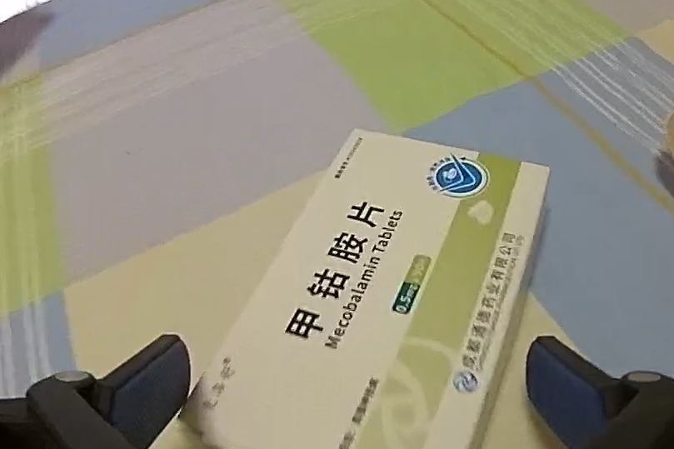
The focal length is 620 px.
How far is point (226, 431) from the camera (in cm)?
14.1
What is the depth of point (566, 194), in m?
0.22
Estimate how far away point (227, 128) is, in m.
0.26
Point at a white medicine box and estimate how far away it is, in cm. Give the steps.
Location: (374, 321)
Edge pixels: (262, 277), (508, 354)
Span in pixels = √((508 − 262)² + (354 − 277)²) = 258 px
Physical span ≈ 7.0 cm
Depth = focal length × physical span ÷ span in pixels = 620 × 7.0 ÷ 258 = 16.8 cm
